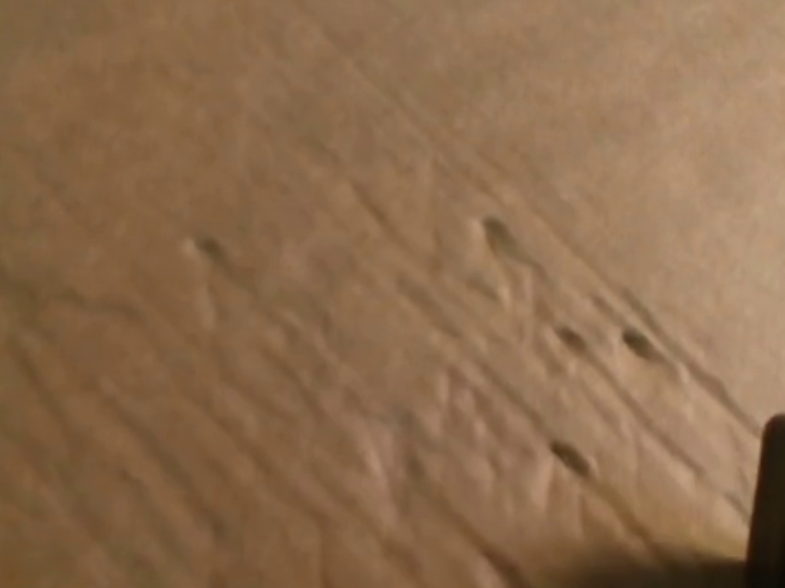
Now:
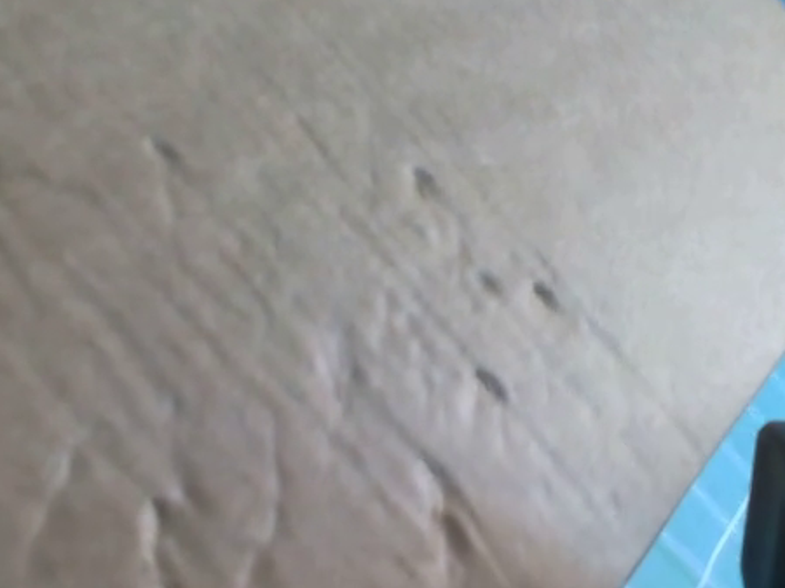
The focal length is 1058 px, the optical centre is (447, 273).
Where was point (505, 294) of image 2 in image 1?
[588, 349]
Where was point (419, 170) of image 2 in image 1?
[489, 220]
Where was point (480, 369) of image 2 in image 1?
[556, 442]
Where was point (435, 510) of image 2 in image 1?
out of view
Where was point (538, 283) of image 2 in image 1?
[628, 330]
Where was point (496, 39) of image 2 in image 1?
[584, 47]
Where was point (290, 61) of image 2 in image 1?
[344, 122]
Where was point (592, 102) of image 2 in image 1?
[700, 100]
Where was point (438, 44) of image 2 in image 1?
[515, 68]
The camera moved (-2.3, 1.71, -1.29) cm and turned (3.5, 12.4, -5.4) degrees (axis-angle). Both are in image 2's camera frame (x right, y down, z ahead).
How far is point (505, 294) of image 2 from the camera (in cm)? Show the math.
Match in image 1: (588, 349)
Lens distortion: small
With the camera's turn undone = (588, 349) rotated by (-3.5, -12.4, 5.4) degrees = (348, 416)
Parallax in x = 348 − 505 = -157 px
Pixels from centre = 348 − 447 = -99 px
Depth = (focal length × move right − pixels from centre × move ahead) / parallax = (1058 × (-2.3) − (-99) × (-1.29)) / (-157) = (-2433.4 − 127.71) / (-157) = -2561.11 / (-157) = 16.3 cm
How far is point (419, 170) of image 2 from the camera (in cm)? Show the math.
Match in image 1: (489, 220)
Lens distortion: small
With the camera's turn undone = (489, 220) rotated by (-3.5, -12.4, 5.4) degrees = (260, 278)
Parallax in x = 260 − 419 = -159 px
Pixels from centre = 260 − 447 = -187 px
Depth = (focal length × move right − pixels from centre × move ahead) / parallax = (1058 × (-2.3) − (-187) × (-1.29)) / (-159) = (-2433.4 − 241.23) / (-159) = -2674.63 / (-159) = 16.8 cm
